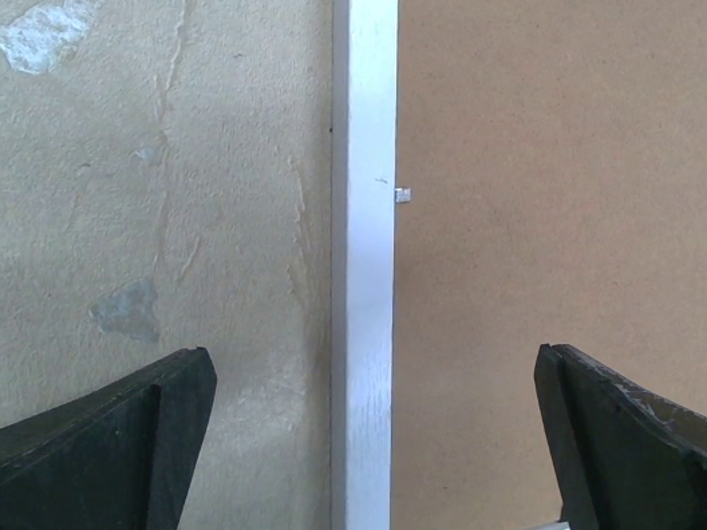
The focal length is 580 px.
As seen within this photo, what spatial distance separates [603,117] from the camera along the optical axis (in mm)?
221

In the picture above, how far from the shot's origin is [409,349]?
190mm

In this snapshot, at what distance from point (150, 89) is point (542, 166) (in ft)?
0.445

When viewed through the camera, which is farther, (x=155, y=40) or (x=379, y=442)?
(x=379, y=442)

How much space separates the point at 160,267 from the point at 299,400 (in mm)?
59

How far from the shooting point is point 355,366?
17.9 cm

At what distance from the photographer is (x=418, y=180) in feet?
0.607

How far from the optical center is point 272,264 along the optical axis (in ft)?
0.568

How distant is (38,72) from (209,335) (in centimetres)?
7.7

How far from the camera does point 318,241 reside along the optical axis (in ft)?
0.588

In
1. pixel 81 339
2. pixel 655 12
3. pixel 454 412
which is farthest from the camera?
pixel 655 12

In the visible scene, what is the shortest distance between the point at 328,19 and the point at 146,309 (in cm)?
9.9

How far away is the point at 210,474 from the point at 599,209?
0.173 m

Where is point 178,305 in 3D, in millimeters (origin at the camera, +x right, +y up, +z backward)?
(-47, -11, -162)

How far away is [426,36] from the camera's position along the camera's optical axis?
7.14 inches

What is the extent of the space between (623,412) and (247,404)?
11.1 cm

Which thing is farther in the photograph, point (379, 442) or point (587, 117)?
point (587, 117)

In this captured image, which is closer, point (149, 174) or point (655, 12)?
point (149, 174)

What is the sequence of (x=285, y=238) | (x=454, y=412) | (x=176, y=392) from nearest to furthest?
(x=176, y=392), (x=285, y=238), (x=454, y=412)

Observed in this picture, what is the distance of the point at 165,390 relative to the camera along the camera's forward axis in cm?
12.2

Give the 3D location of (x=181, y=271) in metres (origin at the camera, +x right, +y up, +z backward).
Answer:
(-0.046, -0.002, -0.161)

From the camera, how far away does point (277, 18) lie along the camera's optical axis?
166 mm

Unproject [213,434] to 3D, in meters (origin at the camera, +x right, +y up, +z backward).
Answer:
(-0.040, -0.049, -0.170)
